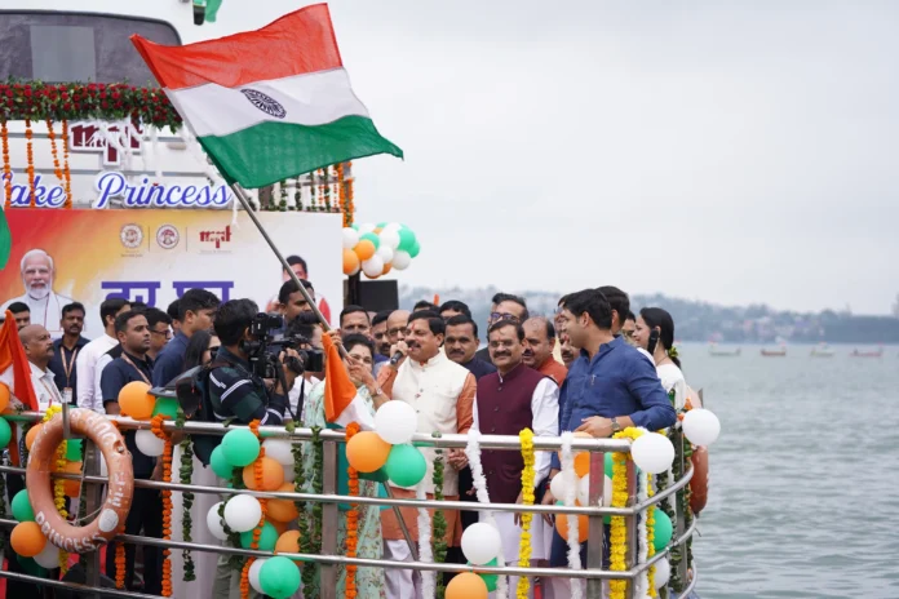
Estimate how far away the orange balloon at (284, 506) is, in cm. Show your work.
Edge pixels: (286, 482), (286, 524)
Real size ≈ 21.9 cm
Size in the image = 524 − 482 = 42 px
Focal length ≈ 1270 px
Depth = focal length × real size ÷ size in the image = 1270 × 21.9 ÷ 42 = 662.2 cm
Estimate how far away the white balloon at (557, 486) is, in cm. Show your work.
Edge pixels: (554, 475), (563, 500)
Real size ≈ 13.1 cm
Size in the image = √((563 − 554)² + (500 − 475)²) = 27 px
Depth = focal length × real size ÷ size in the image = 1270 × 13.1 ÷ 27 = 616.2 cm
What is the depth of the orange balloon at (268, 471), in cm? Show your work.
Edge pixels: (242, 474), (284, 474)
Real size ≈ 21.4 cm
Size in the image = 284 − 242 = 42 px
Depth = focal length × real size ÷ size in the image = 1270 × 21.4 ÷ 42 = 647.1 cm
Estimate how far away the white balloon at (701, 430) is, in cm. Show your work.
Edge pixels: (701, 407), (701, 446)
Real size ≈ 21.8 cm
Size in the image = 446 − 407 = 39 px
Depth = focal length × real size ÷ size in the image = 1270 × 21.8 ÷ 39 = 709.9 cm
